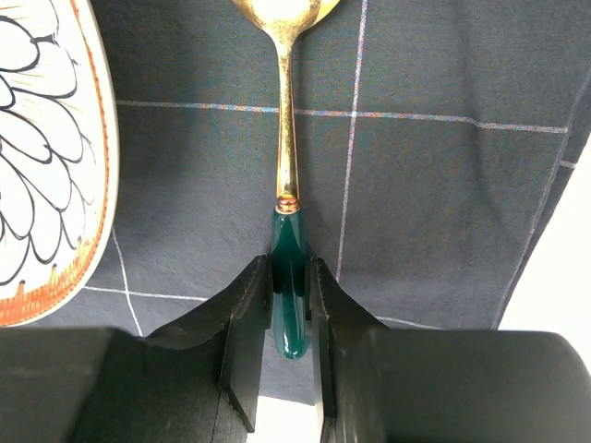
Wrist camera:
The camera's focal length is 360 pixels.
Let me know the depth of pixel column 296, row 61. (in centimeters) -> 11.1 centimeters
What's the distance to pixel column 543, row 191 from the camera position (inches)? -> 4.7 inches
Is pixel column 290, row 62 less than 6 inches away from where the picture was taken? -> yes
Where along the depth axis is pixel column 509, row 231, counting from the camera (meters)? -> 0.128 meters
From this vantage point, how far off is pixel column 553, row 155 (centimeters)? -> 11.2 centimeters
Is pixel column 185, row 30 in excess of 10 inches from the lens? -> no
